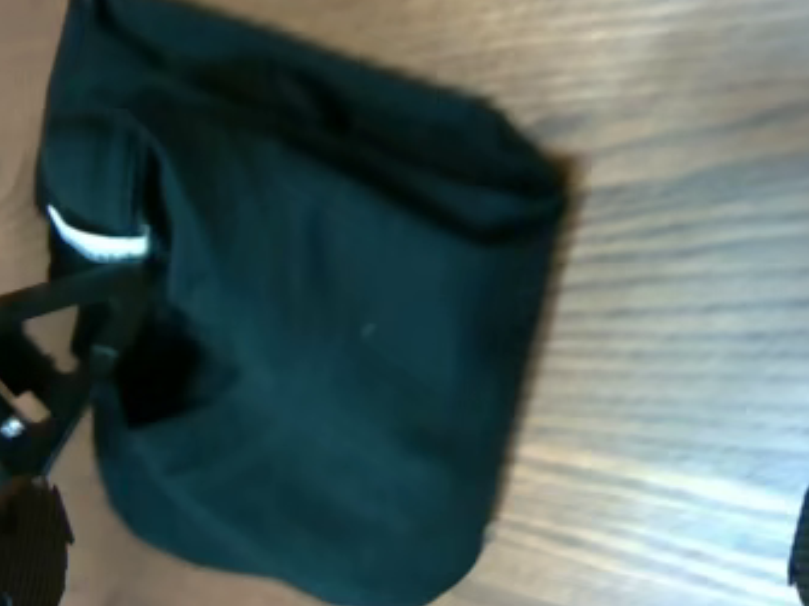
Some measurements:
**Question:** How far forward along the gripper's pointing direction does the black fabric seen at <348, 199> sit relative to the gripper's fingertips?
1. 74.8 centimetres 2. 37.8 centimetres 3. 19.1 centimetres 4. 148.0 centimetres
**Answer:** 3

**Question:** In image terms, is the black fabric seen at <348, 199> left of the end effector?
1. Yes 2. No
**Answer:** 1

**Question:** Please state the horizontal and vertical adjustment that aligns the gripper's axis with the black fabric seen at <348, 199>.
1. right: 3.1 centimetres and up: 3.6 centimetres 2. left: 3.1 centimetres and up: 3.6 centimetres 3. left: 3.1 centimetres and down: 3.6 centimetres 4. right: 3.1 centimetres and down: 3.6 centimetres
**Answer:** 3

